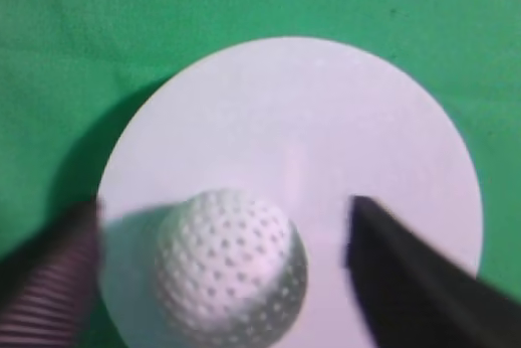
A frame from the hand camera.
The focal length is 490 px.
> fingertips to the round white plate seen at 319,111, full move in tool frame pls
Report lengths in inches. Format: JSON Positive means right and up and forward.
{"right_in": 1.2, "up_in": 0.5, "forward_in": 1.9}
